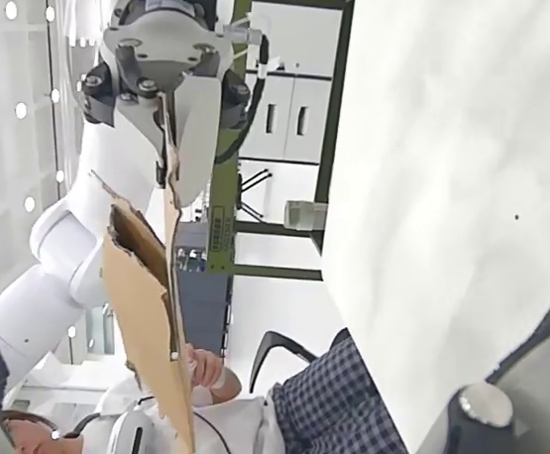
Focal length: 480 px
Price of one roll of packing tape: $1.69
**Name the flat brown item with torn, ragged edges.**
It is a piece of torn cardboard.

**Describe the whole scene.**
The view is turned sideways and shows a white robot arm beside a torn piece of cardboard, with a person's hand at the cardboard's other end. The person wears a white top and checked clothing on the lower body. A large pale surface fills one side, with a green frame and white cabinets in the background.

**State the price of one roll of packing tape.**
One roll of packing tape costs $1.69.

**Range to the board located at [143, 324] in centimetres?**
Depth: 23.5 cm.

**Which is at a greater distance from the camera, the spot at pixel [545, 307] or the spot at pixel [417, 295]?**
The spot at pixel [417, 295] lies farther out.

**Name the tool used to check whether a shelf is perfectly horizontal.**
A spirit level

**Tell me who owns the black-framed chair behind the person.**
I can't tell who owns the chair from the photo.

